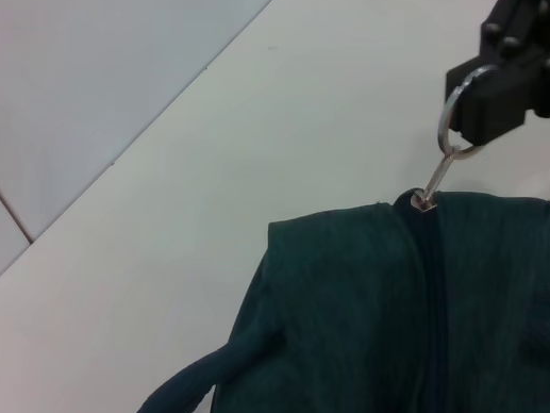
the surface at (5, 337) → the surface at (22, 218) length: 3.4 inches
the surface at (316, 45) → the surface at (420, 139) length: 6.0 inches
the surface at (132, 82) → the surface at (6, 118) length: 4.7 inches
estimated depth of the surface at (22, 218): 18.2 inches
